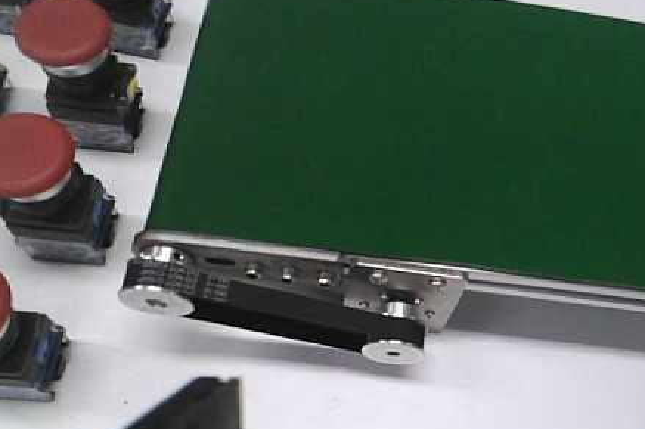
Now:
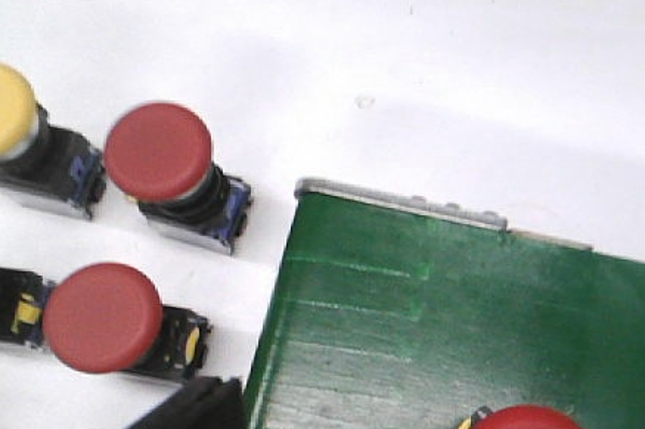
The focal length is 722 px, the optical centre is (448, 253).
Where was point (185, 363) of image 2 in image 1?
[127, 101]
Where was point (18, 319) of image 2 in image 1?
out of view
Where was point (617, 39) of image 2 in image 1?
out of view
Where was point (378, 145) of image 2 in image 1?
out of view
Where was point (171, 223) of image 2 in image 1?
[107, 13]
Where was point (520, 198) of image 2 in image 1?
hidden
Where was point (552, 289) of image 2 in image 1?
[417, 17]
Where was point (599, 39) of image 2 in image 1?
out of view
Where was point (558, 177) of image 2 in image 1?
hidden
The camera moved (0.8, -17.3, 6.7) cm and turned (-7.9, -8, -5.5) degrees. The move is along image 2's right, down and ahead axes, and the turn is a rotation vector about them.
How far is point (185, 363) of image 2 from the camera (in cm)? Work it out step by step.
Same point in image 1: (127, 101)
Lens distortion: small
With the camera's turn undone = (127, 101) rotated by (7.9, 8, 5.5) degrees = (251, -22)
Shift in y = -22 − 363 = -385 px
Pixels from centre = -22 − 253 = -275 px
Depth = (focal length × move down − pixels from centre × move ahead) / shift = (722 × (-17.3) − (-275) × 6.7) / (-385) = (-12490.6 − (-1842.5)) / (-385) = -10648.1 / (-385) = 27.7 cm
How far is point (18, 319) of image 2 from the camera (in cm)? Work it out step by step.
Same point in image 1: out of view, so can't triangulate
Depth by eye ≈ 27.9 cm
